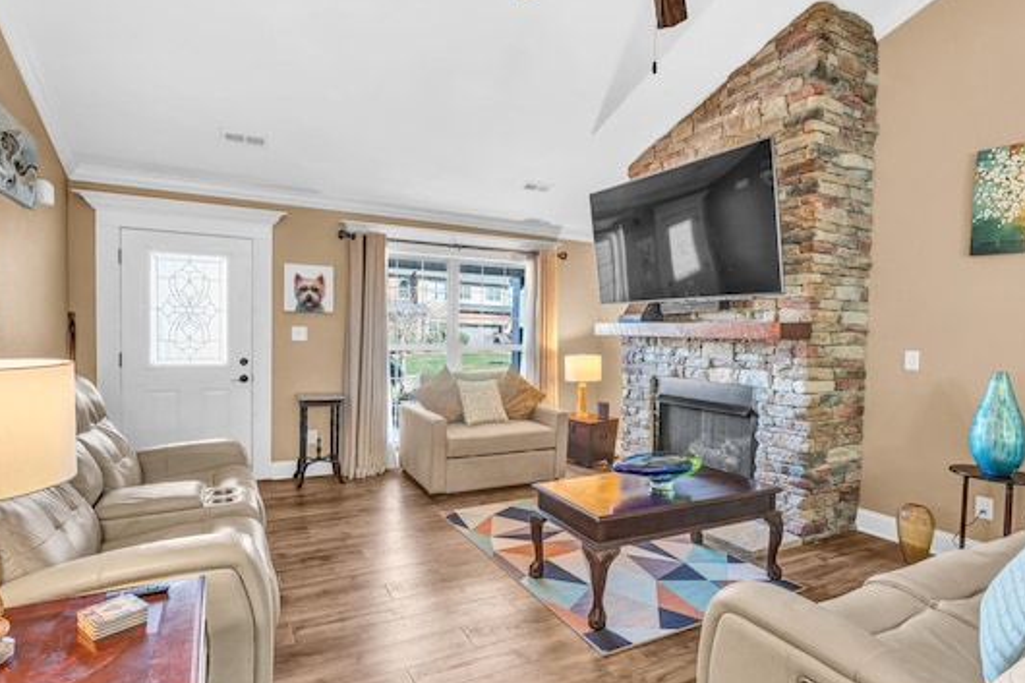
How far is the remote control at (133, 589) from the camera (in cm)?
142.2
